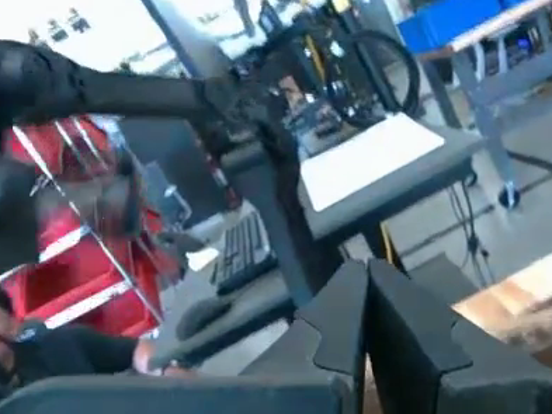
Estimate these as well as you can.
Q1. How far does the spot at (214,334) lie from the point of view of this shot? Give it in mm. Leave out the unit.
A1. 841

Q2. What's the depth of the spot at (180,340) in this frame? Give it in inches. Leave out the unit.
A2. 34.8

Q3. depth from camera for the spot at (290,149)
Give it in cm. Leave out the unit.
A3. 50.6

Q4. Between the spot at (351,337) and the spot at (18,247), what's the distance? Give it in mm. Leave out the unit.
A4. 213

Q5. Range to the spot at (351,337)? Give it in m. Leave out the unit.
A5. 0.066

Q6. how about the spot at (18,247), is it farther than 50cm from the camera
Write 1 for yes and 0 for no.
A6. 0

